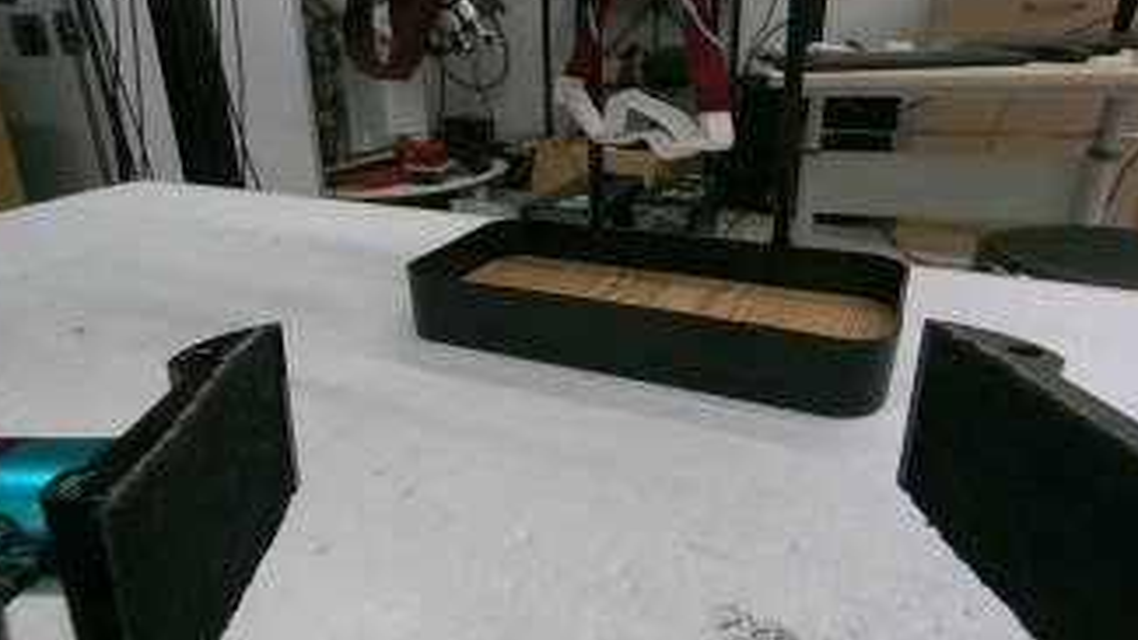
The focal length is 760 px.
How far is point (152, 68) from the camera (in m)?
1.498
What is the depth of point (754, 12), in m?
2.908
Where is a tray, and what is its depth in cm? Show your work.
Pixel: (653, 354)
Edge pixels: (410, 278), (899, 341)
Apparent size = √((899 − 410)² + (341 − 278)²) = 493 px
Real size ≈ 18.7 cm
Depth = focal length × real size / apparent size = 760 × 18.7 / 493 = 28.8 cm
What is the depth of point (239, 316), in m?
0.370
